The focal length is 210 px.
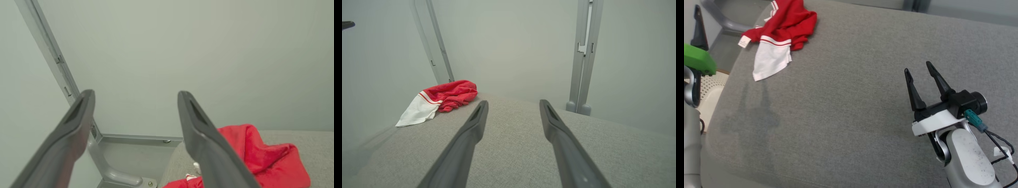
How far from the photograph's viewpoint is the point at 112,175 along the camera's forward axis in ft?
2.51

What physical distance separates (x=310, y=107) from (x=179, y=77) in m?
0.39

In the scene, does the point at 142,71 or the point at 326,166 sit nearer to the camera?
the point at 326,166

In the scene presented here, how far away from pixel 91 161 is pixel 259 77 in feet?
2.01

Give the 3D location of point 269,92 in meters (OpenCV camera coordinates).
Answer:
(0.306, -0.004, 0.688)

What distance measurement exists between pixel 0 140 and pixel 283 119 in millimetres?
808

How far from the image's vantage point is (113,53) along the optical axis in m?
0.74

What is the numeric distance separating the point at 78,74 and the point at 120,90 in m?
0.20

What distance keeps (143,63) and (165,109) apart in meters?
0.21

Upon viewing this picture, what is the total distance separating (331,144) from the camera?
387mm

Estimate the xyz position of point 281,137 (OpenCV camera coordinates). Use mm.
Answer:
(211, 80, 429)

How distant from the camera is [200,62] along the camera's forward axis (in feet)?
2.24

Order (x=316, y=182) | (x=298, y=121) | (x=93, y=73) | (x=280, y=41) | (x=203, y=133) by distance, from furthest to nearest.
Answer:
(x=93, y=73)
(x=298, y=121)
(x=280, y=41)
(x=316, y=182)
(x=203, y=133)

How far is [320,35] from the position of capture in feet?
1.88

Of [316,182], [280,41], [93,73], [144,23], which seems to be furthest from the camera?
[93,73]

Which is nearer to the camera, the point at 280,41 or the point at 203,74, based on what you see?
the point at 280,41

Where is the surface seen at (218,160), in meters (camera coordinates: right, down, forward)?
(0.016, 0.022, 0.073)

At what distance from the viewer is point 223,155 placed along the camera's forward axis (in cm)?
7.4

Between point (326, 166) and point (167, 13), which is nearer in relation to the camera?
point (326, 166)

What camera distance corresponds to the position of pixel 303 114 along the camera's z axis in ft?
2.29

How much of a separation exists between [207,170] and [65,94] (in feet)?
2.05

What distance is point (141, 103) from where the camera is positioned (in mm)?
843

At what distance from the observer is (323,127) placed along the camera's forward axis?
2.309ft
